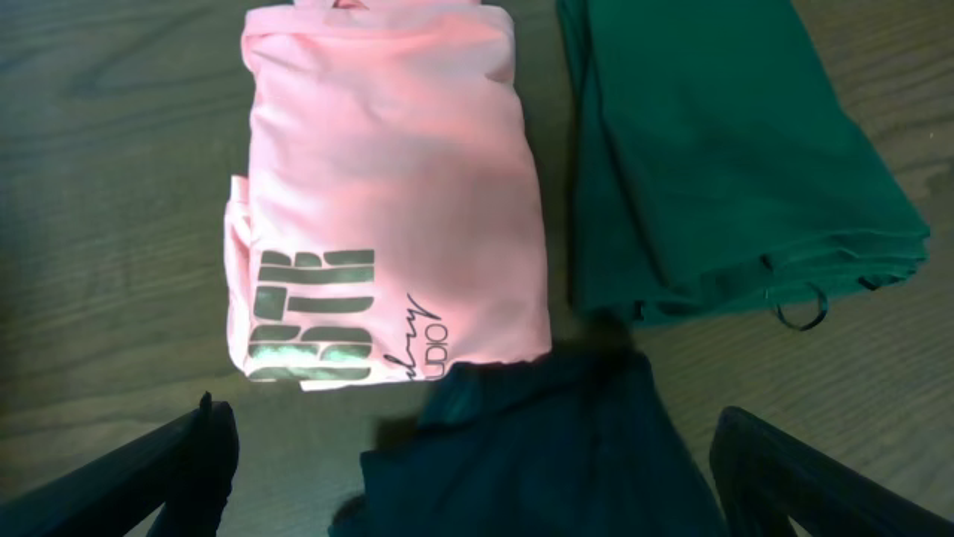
<question>What distance along the pointing axis separates the jaws from the black fabric at column 544, row 454?
(1) 0.034 m
(2) 0.074 m
(3) 0.050 m
(4) 0.109 m</question>
<answer>4</answer>
<question>Does the black fabric at column 544, row 454 appear on the left or right relative to the tool tip?
(1) left
(2) right</question>
<answer>2</answer>
